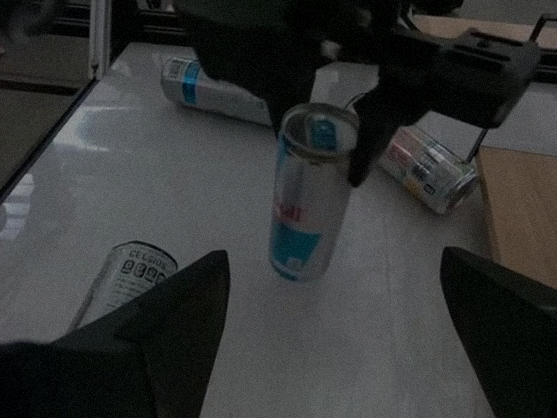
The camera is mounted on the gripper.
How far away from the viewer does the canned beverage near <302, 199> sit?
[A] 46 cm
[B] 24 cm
B
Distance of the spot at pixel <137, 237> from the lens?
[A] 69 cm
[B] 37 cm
B
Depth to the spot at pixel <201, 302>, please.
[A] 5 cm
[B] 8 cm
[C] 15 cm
B
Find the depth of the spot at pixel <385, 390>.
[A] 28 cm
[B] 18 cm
A
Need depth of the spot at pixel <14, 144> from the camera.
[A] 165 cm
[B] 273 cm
A
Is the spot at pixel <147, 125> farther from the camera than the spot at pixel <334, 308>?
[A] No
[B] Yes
B
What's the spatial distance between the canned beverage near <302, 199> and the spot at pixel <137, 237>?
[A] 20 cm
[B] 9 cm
A
